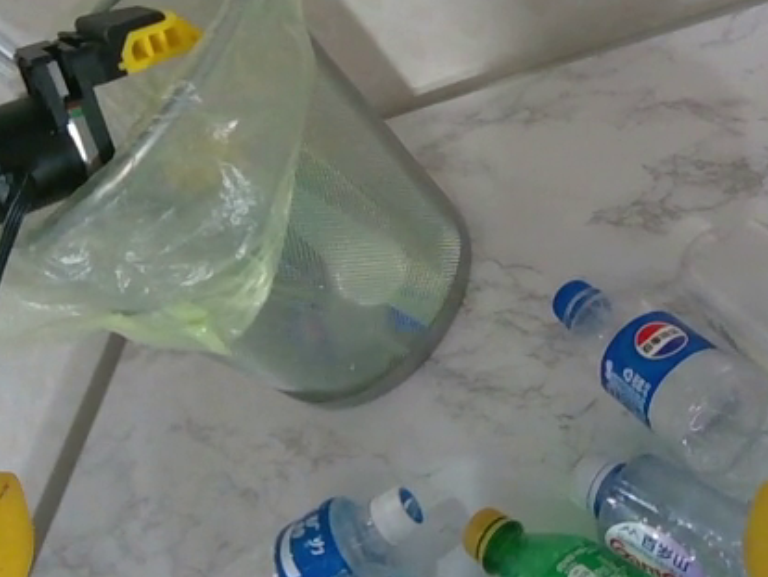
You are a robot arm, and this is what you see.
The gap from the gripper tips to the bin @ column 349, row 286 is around 39 cm.
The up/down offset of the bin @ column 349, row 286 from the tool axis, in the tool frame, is 16 cm down.
